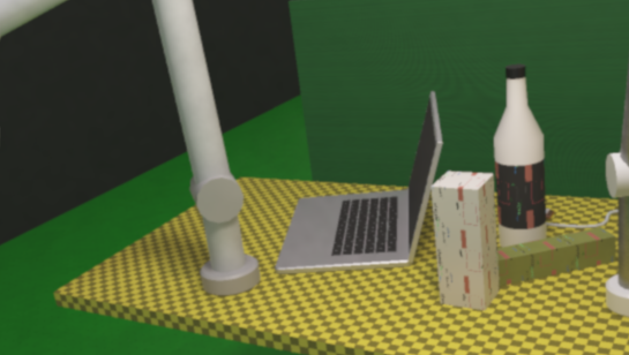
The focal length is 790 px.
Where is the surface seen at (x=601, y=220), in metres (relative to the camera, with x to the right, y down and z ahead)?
(0.495, 0.075, 1.396)

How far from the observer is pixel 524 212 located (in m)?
1.293

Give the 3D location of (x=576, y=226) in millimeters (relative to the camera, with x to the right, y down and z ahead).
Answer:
(446, 84, 1376)

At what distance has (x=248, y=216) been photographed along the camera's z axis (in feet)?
5.344

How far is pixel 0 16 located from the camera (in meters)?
1.083

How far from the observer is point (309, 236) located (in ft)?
4.770

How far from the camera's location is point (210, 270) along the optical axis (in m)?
1.310

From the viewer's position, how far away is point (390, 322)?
1.148m

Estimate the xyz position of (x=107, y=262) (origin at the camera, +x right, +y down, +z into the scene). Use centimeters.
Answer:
(-39.5, 16.2, 148.7)

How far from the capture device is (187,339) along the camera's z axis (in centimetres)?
242.3

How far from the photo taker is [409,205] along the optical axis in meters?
1.503

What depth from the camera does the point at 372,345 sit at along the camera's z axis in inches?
43.07
